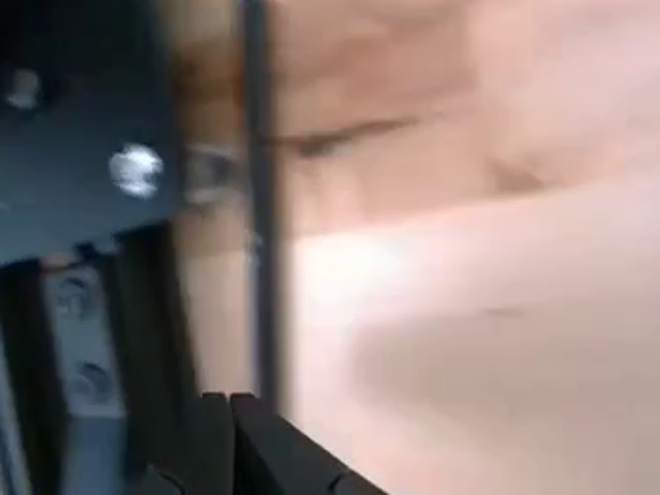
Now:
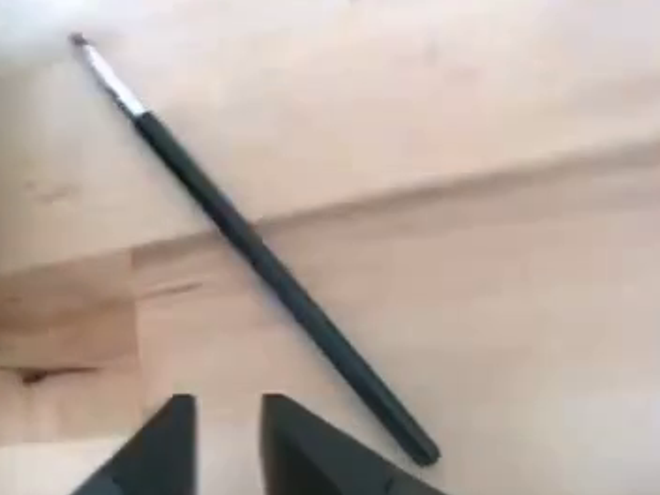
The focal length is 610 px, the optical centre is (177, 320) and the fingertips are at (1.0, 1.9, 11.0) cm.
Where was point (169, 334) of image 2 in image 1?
[531, 43]
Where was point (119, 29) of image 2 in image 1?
out of view
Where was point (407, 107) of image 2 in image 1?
out of view
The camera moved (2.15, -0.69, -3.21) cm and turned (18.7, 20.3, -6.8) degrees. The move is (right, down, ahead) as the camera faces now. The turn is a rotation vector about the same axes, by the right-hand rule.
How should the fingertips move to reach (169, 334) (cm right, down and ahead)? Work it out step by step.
In image 1: (531, 43)
Lens distortion: small
Without the rotation = (531, 43) rotated by (-18.7, -20.3, 6.8) degrees = (281, 302)
Parallax in x = 281 - 169 = 112 px
Pixels from centre = 281 - 177 = 104 px
Depth = (focal length × move right - pixels from centre × move ahead) / parallax = (610 × 2.15 - 104 × (-3.21)) / 112 = (1311.5 - (-333.84)) / 112 = 1645.34 / 112 = 14.7 cm
Right of the camera = (x - centre x) × depth / focal length = (169 - 177) × 14.7 / 610 = -0.2 cm
Down from the camera = (y - centre y) × depth / focal length = (334 - 320) × 14.7 / 610 = 0.3 cm
Offset = (right, down, depth) - fingertips = (-0.2, 0.3, 14.7) - (1.0, 1.9, 11.0) = (-1.2, -1.6, 3.7) cm
If I closed now, would that point be between the fingertips? no
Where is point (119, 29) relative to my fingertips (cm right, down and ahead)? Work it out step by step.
In image 1: out of view, so can't triangulate
Depth ≈ 16.0 cm
Right of the camera = (x - centre x) × depth / focal length = (119 - 177) × 16.0 / 610 = -1.5 cm
Down from the camera = (y - centre y) × depth / focal length = (29 - 320) × 16.0 / 610 = -7.6 cm
Offset = (right, down, depth) - fingertips = (-1.5, -7.6, 16.0) - (1.0, 1.9, 11.0) = (-2.5, -9.5, 5.0) cm
If I closed now, would that point be between the fingertips? no
